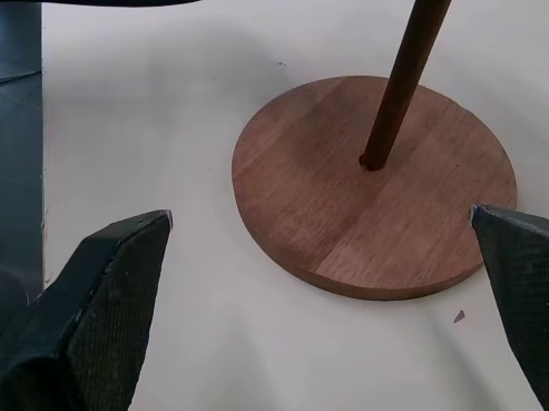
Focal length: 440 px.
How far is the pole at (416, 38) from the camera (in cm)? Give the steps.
True span ~ 1.1 cm
Edges: (404, 33), (432, 44)
Apparent span = sqrt((432 - 404)**2 + (44 - 33)**2) = 30 px
Distance from the camera = focal length * true span / apparent span = 440 * 1.1 / 30 = 16.1 cm
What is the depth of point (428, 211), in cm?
19.7
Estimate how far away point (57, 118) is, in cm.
26.3
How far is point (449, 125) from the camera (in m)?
0.231
